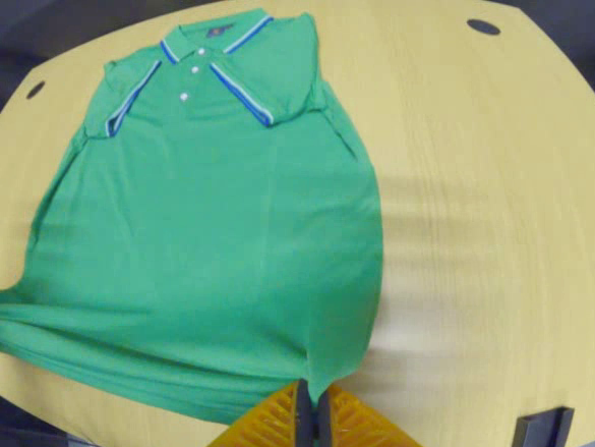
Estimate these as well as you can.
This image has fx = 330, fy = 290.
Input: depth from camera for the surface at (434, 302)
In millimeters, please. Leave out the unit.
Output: 226
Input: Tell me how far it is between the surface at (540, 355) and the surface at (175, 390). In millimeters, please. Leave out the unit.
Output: 303
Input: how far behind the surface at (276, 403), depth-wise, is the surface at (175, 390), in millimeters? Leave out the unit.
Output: 102
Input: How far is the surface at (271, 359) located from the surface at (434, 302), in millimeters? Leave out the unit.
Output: 132
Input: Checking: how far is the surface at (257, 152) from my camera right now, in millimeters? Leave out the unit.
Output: 298
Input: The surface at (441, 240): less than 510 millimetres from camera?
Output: Yes.
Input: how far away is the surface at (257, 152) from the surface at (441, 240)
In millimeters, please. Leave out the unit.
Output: 186
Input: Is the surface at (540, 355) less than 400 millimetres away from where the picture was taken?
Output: Yes.
